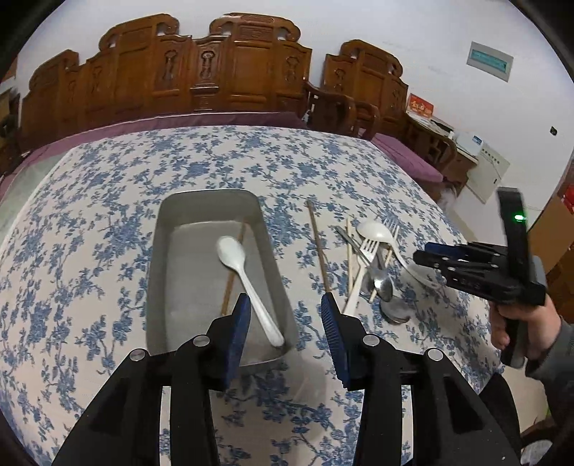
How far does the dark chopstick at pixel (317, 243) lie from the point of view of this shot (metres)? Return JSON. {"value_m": 0.311}
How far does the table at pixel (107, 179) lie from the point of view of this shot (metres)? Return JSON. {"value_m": 0.326}
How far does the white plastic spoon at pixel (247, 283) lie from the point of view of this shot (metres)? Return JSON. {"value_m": 0.231}
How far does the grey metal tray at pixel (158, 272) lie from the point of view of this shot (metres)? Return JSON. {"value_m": 0.198}
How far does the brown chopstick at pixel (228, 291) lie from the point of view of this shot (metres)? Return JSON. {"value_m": 0.233}
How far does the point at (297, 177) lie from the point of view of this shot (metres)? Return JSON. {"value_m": 0.426}
